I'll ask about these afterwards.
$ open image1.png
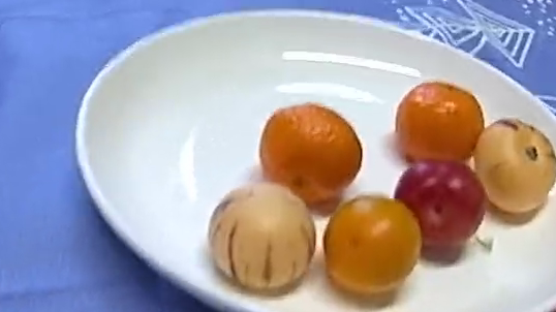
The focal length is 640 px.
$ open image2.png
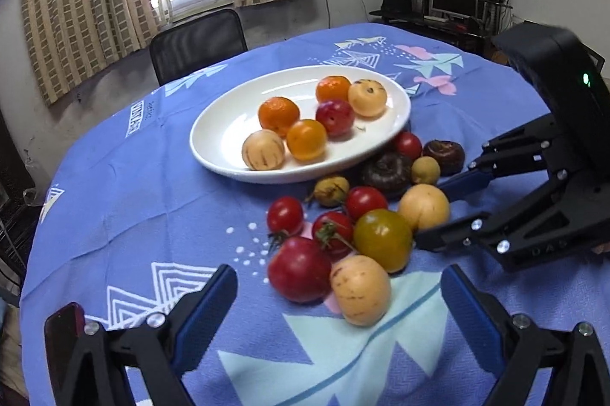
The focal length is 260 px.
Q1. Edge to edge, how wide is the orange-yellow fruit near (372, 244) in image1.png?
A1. around 1.4 inches

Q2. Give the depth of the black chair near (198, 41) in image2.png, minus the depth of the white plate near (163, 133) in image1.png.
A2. 21.6 inches

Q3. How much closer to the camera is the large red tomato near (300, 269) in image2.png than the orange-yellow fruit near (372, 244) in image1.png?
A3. 3.4 inches

